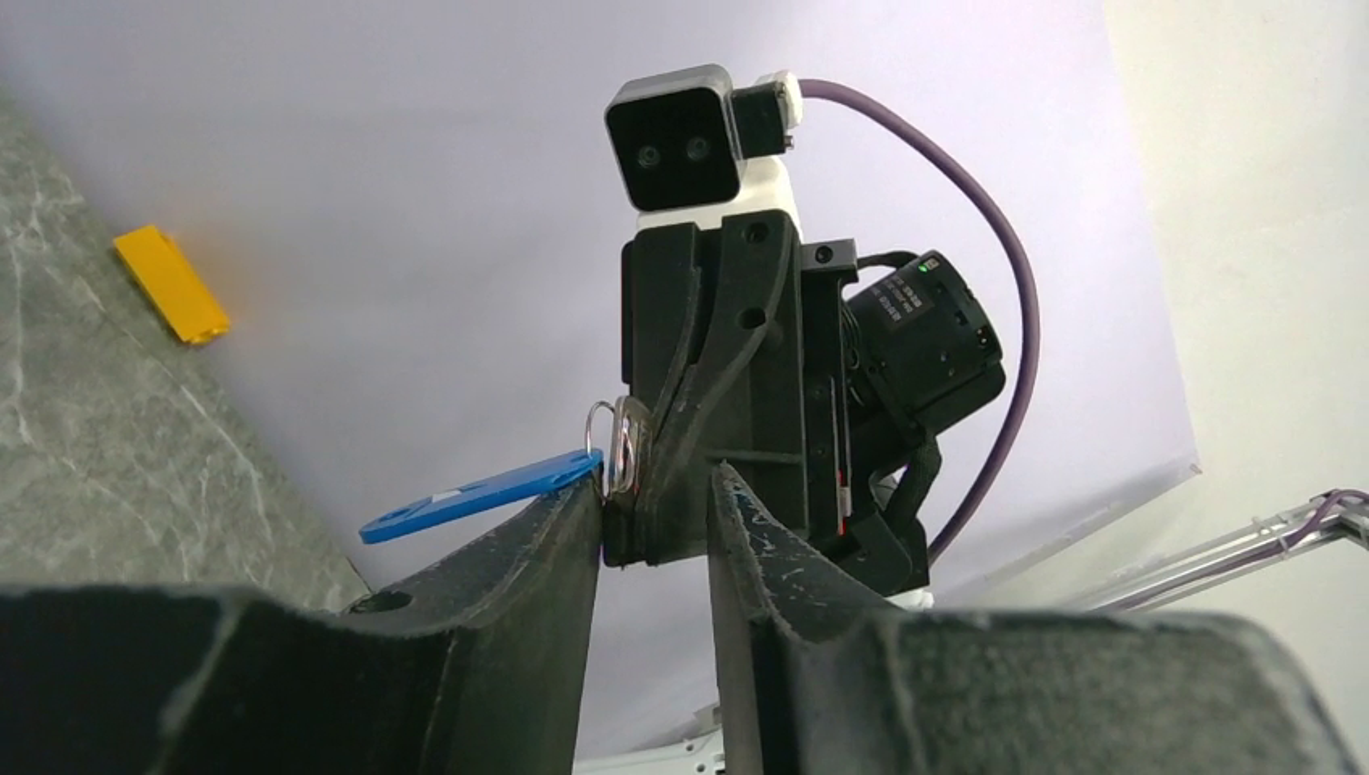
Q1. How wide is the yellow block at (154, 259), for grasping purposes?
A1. 4.4 cm

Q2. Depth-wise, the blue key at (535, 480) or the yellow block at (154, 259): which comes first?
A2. the blue key

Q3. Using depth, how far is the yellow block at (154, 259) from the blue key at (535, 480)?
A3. 64.4 cm

